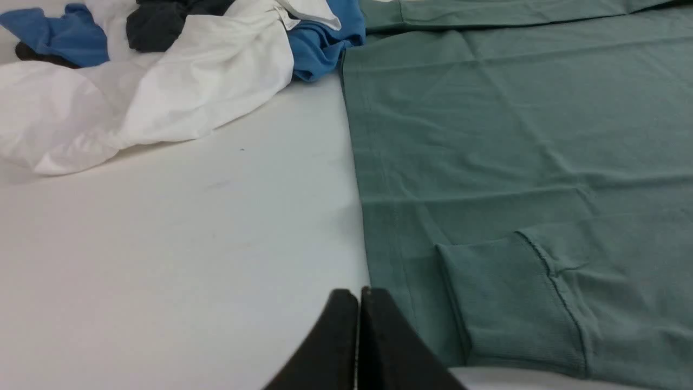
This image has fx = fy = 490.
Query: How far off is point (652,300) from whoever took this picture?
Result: ~262 millimetres
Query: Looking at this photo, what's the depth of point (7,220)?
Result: ~355 millimetres
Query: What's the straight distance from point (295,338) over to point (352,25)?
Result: ~362 millimetres
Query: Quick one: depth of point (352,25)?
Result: ~514 millimetres
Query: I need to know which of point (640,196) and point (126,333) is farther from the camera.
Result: point (640,196)
